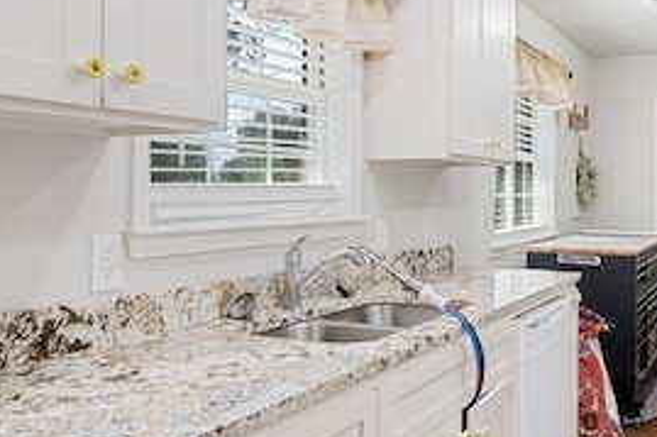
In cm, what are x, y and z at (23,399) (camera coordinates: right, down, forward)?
(-46, 28, 124)

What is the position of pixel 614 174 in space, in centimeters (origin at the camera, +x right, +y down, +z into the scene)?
(242, -37, 570)

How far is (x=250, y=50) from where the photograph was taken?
7.15 feet

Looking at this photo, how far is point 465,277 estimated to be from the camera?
111 inches

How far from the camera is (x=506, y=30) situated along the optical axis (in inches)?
115

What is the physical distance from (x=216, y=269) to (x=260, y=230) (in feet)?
0.64

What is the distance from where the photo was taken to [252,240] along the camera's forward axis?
6.85 feet

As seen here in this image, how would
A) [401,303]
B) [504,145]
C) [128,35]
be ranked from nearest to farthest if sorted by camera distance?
[128,35], [401,303], [504,145]

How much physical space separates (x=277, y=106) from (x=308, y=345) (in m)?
0.97

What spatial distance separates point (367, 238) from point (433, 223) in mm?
540

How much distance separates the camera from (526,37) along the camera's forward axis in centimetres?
431

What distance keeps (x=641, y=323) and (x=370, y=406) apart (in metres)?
2.97

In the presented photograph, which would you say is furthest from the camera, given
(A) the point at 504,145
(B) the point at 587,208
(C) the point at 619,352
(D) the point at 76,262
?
(B) the point at 587,208

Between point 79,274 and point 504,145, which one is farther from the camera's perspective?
point 504,145

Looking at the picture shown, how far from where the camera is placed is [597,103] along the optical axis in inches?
228

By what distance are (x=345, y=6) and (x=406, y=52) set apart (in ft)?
1.13

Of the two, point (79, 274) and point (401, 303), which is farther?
point (401, 303)

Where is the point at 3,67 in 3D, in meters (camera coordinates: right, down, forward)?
(-0.45, -0.22, 1.11)

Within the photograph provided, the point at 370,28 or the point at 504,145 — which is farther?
the point at 504,145

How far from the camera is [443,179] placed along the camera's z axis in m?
3.09

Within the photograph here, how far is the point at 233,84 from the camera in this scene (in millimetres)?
2100

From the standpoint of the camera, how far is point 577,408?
297 cm

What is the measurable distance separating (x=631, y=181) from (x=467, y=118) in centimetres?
362
